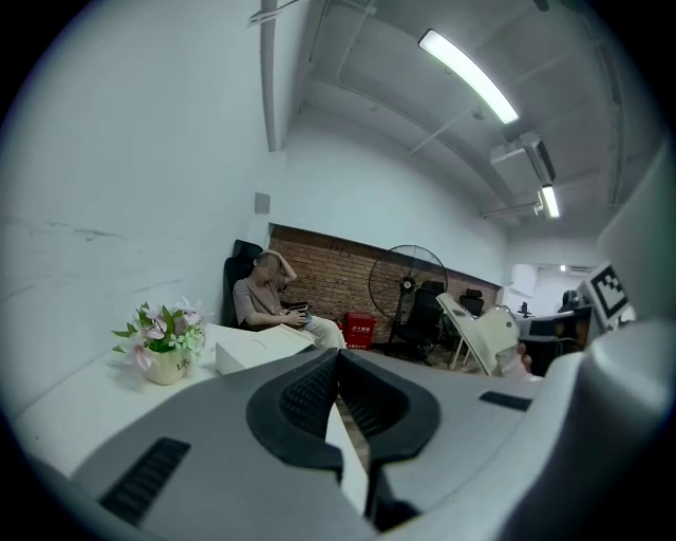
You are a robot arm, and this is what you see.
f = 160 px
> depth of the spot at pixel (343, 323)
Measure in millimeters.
1938
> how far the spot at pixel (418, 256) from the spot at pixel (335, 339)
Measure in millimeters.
1173
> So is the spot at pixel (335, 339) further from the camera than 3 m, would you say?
No.
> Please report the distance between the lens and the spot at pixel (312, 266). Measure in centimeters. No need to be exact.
191
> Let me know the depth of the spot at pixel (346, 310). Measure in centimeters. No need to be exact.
207
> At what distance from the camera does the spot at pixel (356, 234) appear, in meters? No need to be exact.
1.87
